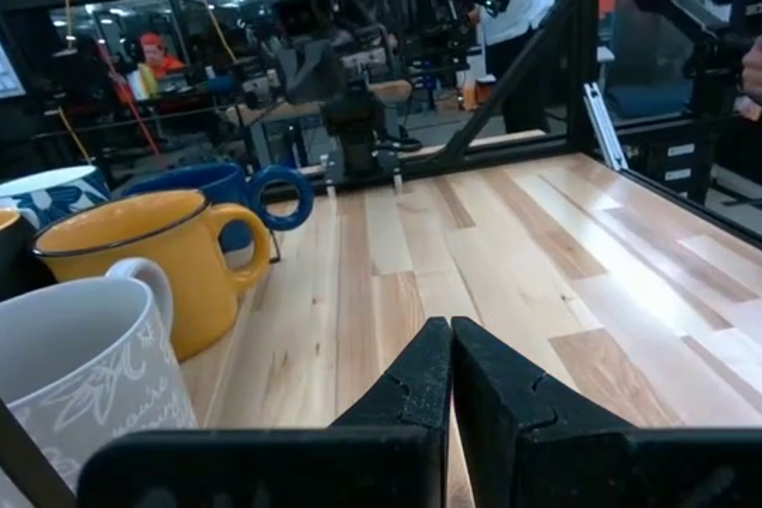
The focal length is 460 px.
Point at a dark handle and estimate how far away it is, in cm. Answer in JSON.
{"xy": [275, 174], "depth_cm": 45.6}
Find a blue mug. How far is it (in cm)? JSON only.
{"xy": [237, 189], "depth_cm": 42.4}
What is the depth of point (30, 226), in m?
0.297
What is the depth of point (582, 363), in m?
0.337
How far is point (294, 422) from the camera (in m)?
0.322
